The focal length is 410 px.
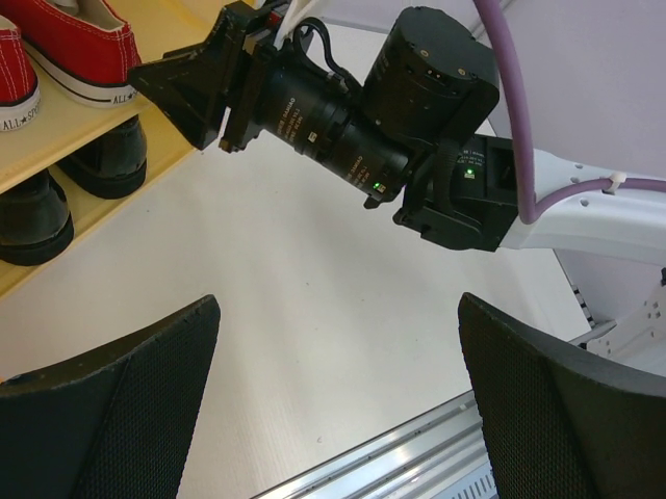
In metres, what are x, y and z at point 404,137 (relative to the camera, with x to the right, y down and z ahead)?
(0.039, -0.067, 0.242)

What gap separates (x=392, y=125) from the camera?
236mm

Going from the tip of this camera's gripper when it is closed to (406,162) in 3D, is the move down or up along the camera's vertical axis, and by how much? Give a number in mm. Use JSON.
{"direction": "up", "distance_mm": 75}

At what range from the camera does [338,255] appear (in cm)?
57.5

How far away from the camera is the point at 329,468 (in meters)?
0.458

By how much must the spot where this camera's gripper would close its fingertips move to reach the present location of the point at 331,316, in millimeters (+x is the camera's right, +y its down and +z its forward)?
(-8, 67, 384)

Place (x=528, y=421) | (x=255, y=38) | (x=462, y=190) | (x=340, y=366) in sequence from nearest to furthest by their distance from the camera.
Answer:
(x=528, y=421)
(x=255, y=38)
(x=462, y=190)
(x=340, y=366)

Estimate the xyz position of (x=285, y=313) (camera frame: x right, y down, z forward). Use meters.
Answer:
(-0.066, 0.077, 0.505)

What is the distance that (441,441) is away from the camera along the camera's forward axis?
53.8cm

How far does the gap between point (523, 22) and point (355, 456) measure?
937 mm

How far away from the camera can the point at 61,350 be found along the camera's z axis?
1.267 feet

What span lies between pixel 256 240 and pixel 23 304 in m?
0.249

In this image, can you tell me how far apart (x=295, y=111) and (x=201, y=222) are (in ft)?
0.942

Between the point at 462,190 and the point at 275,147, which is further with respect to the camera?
the point at 275,147

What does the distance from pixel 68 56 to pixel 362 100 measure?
0.737ft

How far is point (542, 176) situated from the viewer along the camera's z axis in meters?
0.273

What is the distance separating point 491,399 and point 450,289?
0.556 m

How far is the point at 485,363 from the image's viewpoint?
0.114 meters

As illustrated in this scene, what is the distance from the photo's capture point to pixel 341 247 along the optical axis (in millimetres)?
582

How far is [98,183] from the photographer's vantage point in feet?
1.416

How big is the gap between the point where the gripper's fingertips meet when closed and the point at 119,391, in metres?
0.077

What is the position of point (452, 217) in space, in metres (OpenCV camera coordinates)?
(0.075, -0.022, 0.268)

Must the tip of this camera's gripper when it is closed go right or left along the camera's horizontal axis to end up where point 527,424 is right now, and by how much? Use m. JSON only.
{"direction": "right", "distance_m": 0.042}

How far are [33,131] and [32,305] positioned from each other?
0.183 meters

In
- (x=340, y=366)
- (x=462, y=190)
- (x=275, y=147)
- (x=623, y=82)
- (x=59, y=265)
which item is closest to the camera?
(x=462, y=190)

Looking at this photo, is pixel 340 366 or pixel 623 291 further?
pixel 623 291

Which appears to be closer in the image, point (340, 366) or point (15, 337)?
point (15, 337)
